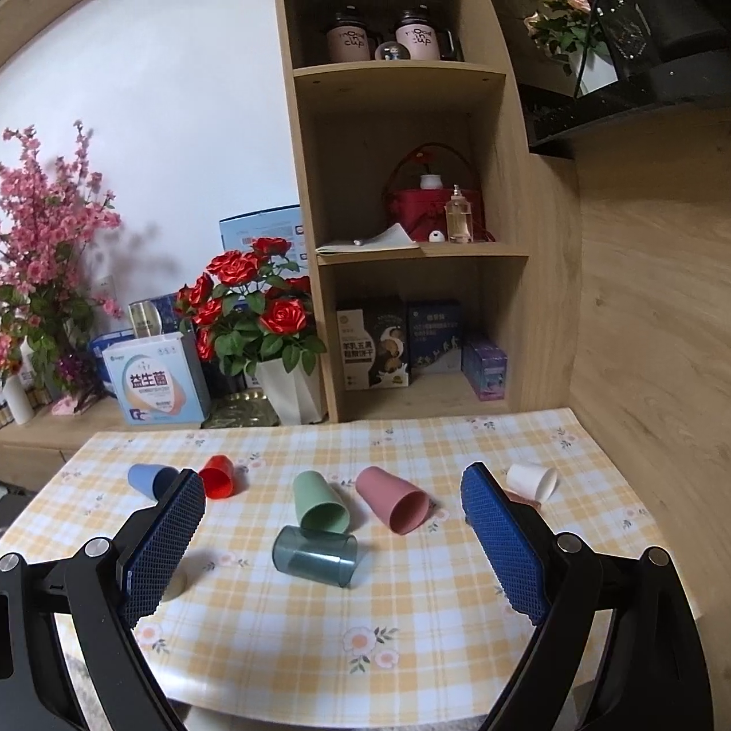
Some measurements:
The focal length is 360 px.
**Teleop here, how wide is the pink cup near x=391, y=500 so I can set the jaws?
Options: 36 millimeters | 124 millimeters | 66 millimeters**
66 millimeters

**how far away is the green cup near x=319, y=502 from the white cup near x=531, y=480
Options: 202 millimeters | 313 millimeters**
313 millimeters

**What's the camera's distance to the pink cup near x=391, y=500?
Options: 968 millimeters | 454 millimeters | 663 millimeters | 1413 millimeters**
454 millimeters

